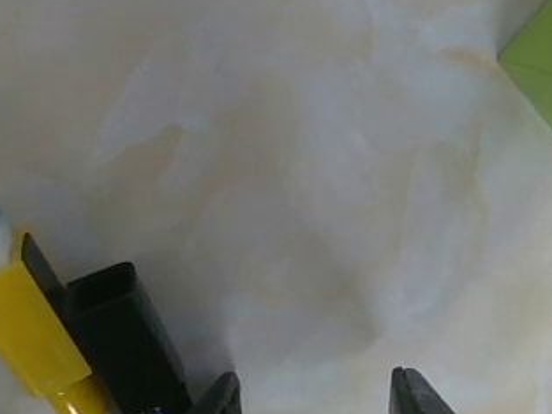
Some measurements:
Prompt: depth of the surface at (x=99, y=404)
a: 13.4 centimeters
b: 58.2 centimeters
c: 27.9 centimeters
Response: a: 13.4 centimeters

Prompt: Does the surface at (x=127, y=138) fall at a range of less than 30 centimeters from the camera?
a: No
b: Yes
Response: b: Yes

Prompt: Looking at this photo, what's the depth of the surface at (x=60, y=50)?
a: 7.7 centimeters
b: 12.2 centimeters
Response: b: 12.2 centimeters

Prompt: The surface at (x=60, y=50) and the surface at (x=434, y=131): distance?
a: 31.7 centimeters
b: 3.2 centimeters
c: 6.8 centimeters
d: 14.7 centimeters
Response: c: 6.8 centimeters

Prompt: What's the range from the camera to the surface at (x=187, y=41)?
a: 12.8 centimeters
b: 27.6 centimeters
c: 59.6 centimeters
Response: a: 12.8 centimeters

